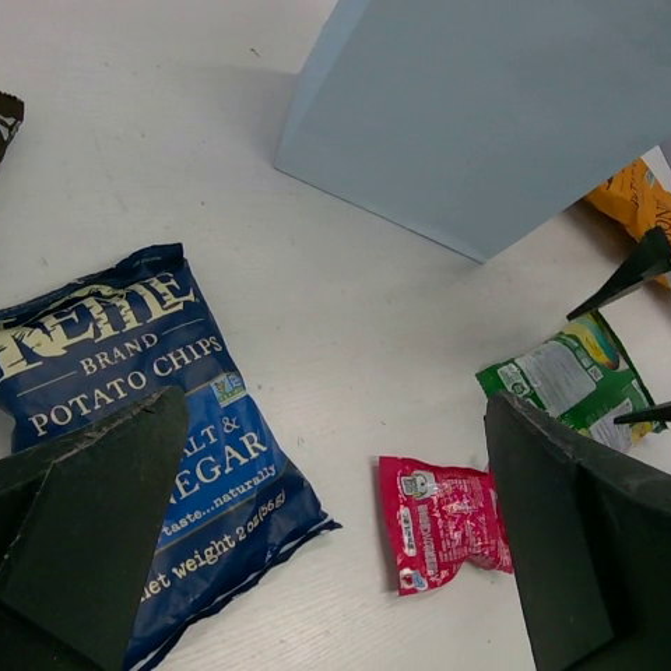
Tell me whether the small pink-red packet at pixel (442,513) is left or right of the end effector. right
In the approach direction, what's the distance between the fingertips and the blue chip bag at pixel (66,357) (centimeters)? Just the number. 8.5
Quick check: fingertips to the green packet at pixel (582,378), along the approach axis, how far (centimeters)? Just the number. 19.1
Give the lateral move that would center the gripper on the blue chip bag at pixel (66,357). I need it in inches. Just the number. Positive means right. -5.5
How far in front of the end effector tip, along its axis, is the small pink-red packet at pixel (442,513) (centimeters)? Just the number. 6.5
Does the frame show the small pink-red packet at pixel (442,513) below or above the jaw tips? Below.
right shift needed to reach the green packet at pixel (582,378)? Yes.
